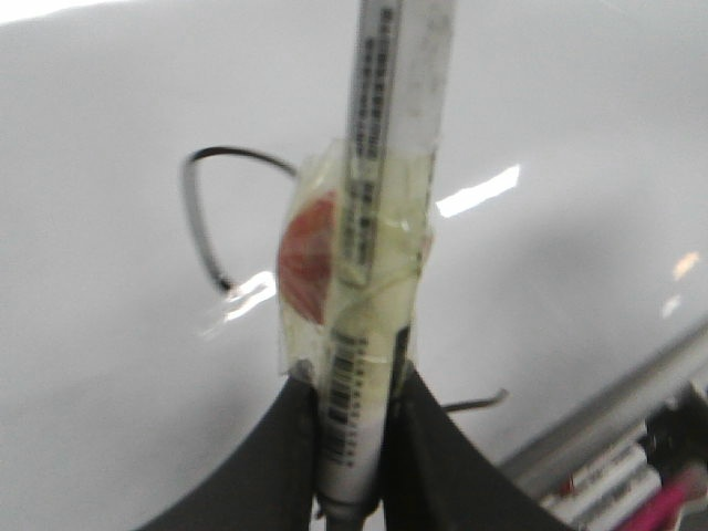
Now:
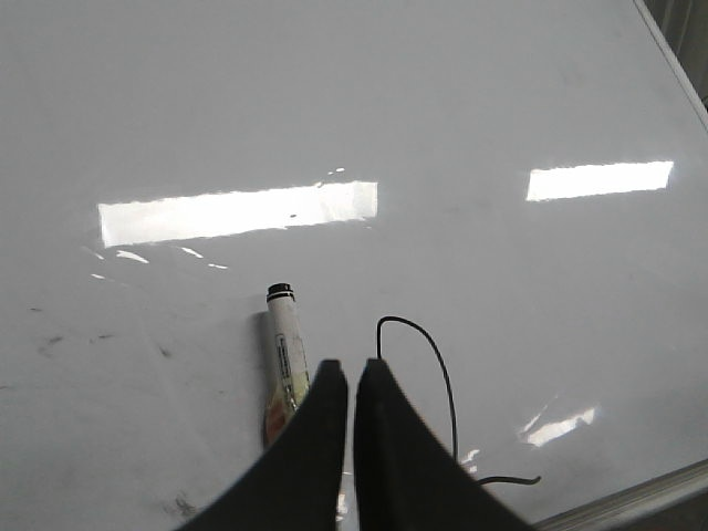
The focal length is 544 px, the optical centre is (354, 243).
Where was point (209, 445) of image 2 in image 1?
out of view
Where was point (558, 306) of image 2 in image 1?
[539, 104]
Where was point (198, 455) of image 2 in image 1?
out of view
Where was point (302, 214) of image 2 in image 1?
out of view
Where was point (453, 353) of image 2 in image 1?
hidden
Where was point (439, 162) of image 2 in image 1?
out of view
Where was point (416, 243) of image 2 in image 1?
out of view
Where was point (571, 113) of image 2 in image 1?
out of view
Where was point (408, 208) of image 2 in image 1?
out of view
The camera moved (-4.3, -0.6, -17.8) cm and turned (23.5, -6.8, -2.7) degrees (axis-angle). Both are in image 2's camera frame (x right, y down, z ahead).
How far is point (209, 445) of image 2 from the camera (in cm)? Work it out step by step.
Match in image 1: out of view, so can't triangulate
Depth ≈ 27.8 cm
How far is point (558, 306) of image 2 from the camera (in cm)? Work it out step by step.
Match in image 1: (539, 104)
Lens distortion: small
Without the rotation = (539, 104) rotated by (-23.5, 6.8, 2.7) degrees = (613, 341)
Shift in x = 613 − 558 = 55 px
Pixels from centre = 613 − 354 = 259 px
Depth = (focal length × move right − pixels from centre × move ahead) / shift = (544 × (-4.3) − 259 × (-17.8)) / 55 = (-2339.2 − (-4610.2)) / 55 = 2271 / 55 = 41.3 cm
